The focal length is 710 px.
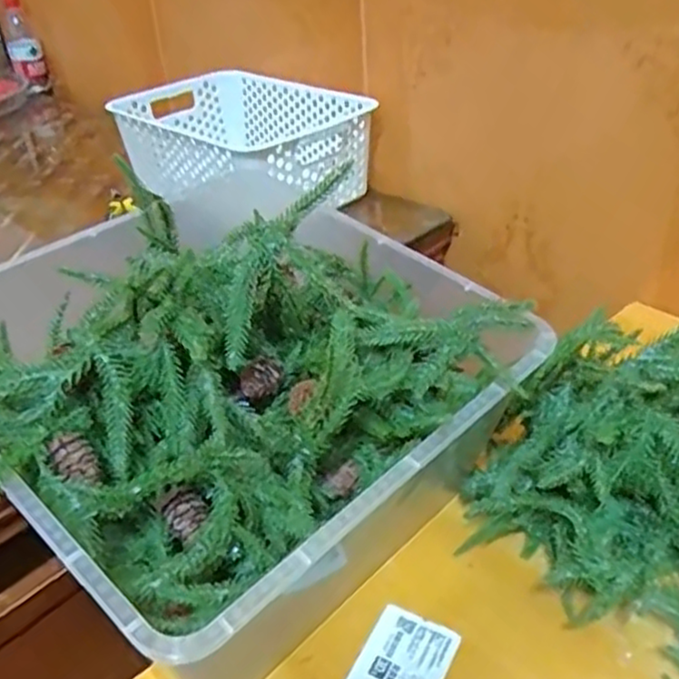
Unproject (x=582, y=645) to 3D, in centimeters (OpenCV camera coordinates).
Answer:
(14.1, 17.9, 41.4)

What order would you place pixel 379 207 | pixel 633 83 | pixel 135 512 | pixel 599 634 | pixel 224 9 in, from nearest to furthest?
pixel 135 512
pixel 599 634
pixel 633 83
pixel 379 207
pixel 224 9

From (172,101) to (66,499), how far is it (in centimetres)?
82.7

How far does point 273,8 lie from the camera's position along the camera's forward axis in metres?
1.45

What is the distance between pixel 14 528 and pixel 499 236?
60.6cm

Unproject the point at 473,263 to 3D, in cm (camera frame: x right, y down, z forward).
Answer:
(16.6, -9.4, 88.3)

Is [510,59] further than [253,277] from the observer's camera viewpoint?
Yes

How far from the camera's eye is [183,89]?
3.428 feet

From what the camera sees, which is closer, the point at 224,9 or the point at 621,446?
the point at 621,446

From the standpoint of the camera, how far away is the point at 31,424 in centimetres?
37.6

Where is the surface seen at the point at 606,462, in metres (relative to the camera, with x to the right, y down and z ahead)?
(0.158, 0.073, 0.419)

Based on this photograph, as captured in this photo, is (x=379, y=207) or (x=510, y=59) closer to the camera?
(x=510, y=59)

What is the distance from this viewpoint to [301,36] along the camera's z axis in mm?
1498

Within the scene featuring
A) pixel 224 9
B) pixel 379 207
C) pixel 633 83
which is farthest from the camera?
pixel 224 9

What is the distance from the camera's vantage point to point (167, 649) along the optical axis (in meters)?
0.27

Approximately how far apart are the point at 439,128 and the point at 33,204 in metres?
0.57

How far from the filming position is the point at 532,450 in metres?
0.45

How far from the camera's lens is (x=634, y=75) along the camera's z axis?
25.18 inches

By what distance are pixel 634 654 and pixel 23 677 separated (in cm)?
51.9

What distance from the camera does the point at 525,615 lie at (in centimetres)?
43.3

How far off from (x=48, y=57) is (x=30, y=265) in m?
1.41

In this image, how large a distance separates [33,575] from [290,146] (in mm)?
493

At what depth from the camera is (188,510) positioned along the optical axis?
0.38 meters
